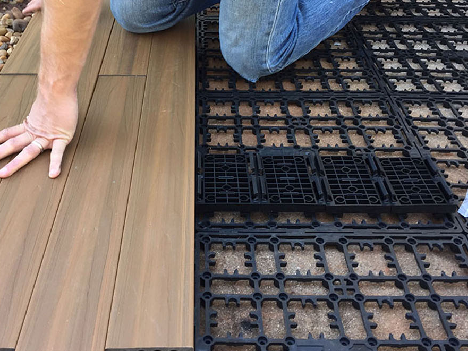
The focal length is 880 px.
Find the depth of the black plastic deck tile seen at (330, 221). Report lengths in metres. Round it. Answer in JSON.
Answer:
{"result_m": 1.7}
